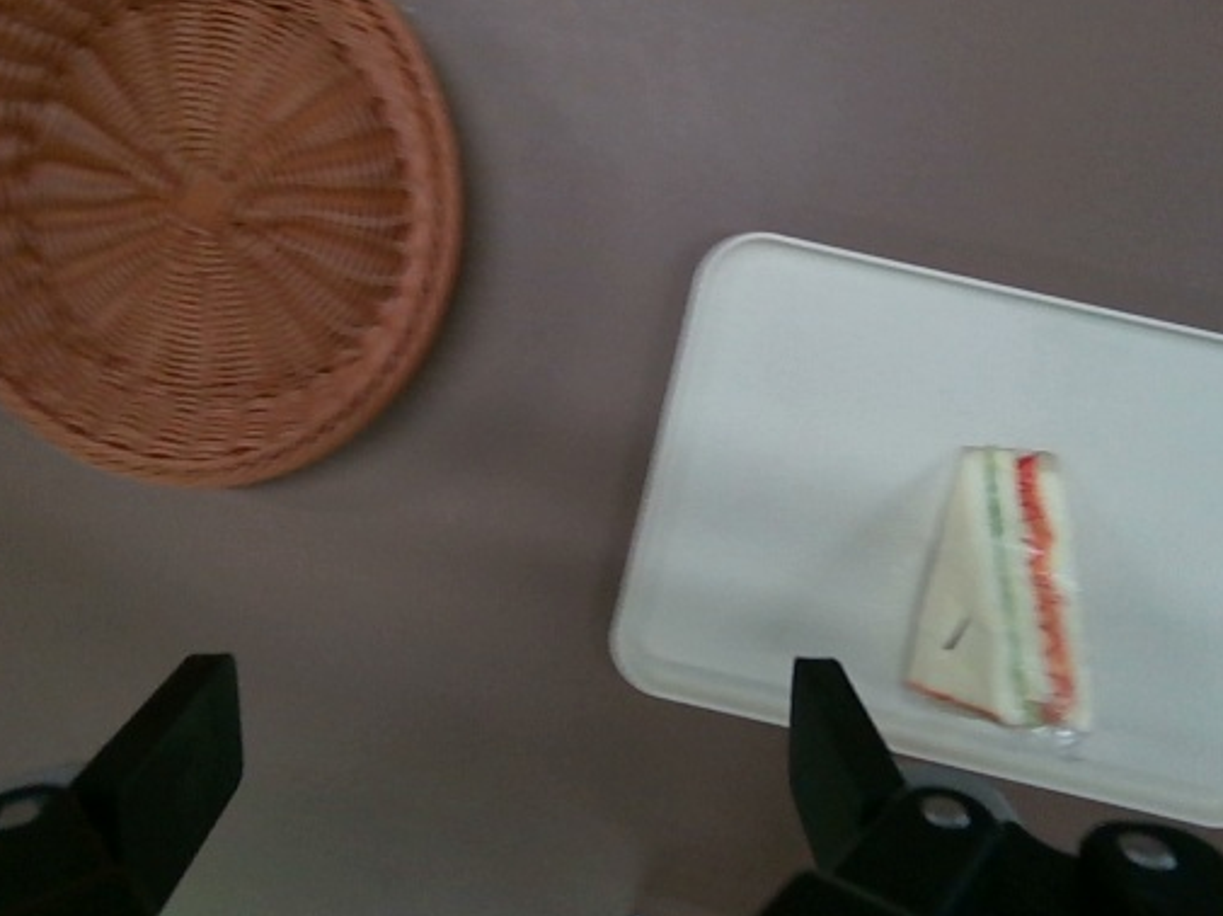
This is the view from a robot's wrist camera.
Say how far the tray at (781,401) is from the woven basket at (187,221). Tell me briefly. Straight line: 13 inches.
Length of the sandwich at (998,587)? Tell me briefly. 6 inches.
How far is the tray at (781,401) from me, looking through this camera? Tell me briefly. Close to 20 inches.
